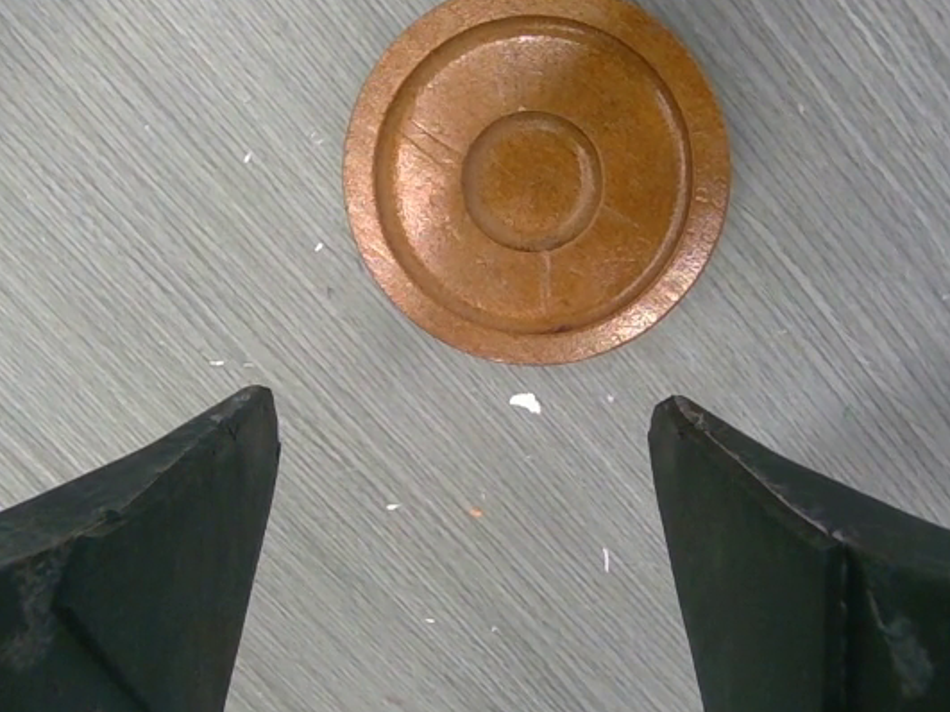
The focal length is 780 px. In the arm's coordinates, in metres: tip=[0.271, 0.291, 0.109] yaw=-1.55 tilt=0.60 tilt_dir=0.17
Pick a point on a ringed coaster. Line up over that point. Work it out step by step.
Ringed coaster: at (535, 144)
Spot straight below the gripper: (496, 295)
Error right in the picture ≈ 0.011 m
Error up in the picture ≈ 0.045 m
Picture right, in the arm's axes = (cos(yaw), sin(yaw)) = (cos(-1.55), sin(-1.55)) = (0.021, -1.000)
Picture up, in the arm's axes = (-sin(yaw), cos(yaw)) = (1.000, 0.021)
Move = error right * picture right + error up * picture up = 0.011 * (0.021, -1.000) + 0.045 * (1.000, 0.021) = (0.045, -0.010) m
Goal = tip + move = (0.271, 0.291) + (0.045, -0.010) = (0.316, 0.281) m
Distance to move = sqrt(0.045^2 + (-0.010)^2) = 0.046 m
Lined up before the move (within 0.02 m)? 0.046 >= 0.02, so no
